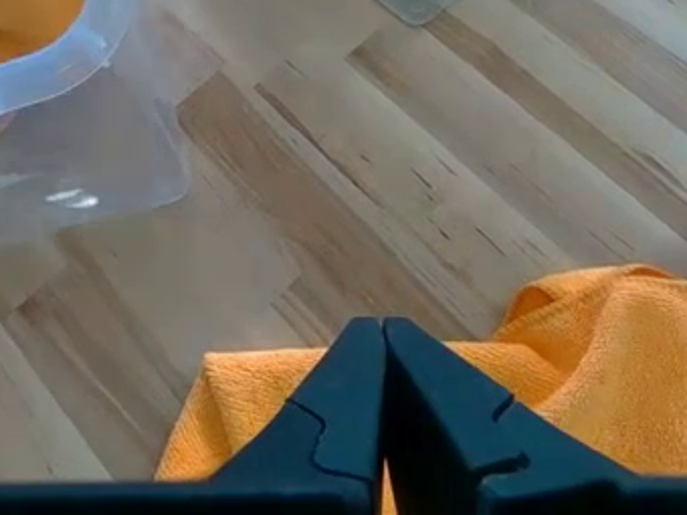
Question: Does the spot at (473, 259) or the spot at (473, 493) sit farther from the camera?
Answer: That would be the spot at (473, 259).

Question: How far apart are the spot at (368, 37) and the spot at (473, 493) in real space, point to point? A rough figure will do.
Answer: Best guess: 33 centimeters.

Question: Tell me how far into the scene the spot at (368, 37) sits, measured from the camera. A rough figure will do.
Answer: That's 36 centimeters.

